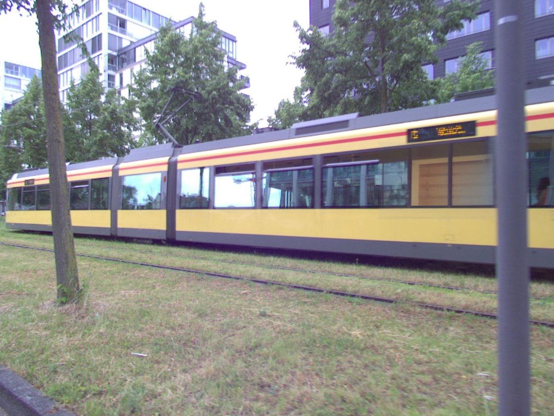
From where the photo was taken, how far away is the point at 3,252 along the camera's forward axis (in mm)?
12020

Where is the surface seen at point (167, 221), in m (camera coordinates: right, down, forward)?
(-3.60, 0.42, 12.80)

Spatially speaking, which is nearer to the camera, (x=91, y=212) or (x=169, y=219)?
(x=169, y=219)

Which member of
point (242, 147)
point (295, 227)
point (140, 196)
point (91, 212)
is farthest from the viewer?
point (91, 212)

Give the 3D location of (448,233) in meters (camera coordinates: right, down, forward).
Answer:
(3.20, 0.47, 7.88)

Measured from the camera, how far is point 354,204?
9.00 m

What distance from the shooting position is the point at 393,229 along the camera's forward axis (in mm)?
8492

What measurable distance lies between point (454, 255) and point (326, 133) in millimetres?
3814

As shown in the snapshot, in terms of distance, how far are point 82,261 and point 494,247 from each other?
914 centimetres

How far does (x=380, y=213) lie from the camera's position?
8.66 m

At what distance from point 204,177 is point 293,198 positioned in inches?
134

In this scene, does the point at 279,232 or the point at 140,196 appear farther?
the point at 140,196

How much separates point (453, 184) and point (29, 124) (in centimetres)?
3190

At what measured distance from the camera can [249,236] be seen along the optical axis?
10798 mm

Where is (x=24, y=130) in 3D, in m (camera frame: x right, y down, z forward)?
(-19.29, -5.73, 28.76)

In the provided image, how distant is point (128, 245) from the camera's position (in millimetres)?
13650

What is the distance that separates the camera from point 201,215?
1182cm

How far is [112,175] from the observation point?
1474 cm

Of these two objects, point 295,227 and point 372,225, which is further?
point 295,227

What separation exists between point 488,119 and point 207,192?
295 inches

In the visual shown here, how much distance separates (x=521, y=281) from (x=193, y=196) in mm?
8426

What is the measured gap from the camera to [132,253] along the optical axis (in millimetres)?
11597

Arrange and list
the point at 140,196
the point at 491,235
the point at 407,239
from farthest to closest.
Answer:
1. the point at 140,196
2. the point at 407,239
3. the point at 491,235
